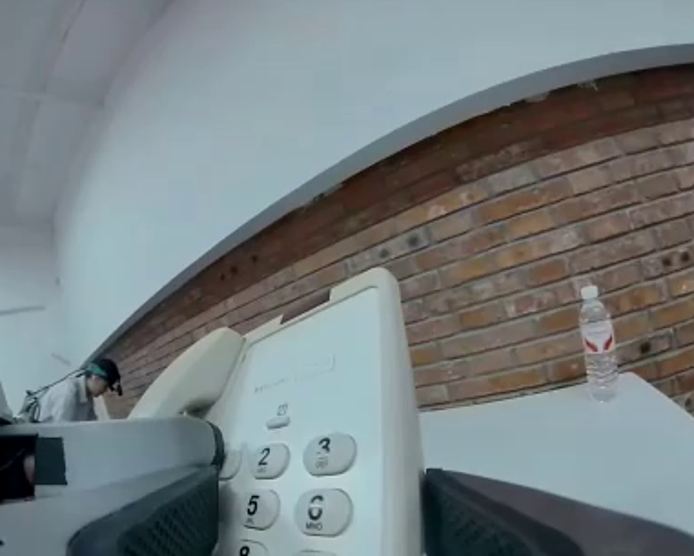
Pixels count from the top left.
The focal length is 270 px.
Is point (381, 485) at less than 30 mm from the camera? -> no
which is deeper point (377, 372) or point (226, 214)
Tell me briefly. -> Point (226, 214) is more distant.
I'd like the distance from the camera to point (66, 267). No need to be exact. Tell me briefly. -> It's about 1817 mm away.
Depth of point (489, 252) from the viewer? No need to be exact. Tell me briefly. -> Depth: 671 mm.
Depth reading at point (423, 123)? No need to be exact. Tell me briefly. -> Roughly 631 mm.
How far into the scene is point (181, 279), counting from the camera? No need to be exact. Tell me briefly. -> Looks like 1056 mm.
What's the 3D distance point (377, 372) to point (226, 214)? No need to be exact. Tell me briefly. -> It comes to 898 mm.
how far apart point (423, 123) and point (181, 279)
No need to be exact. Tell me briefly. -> Roughly 1041 mm.
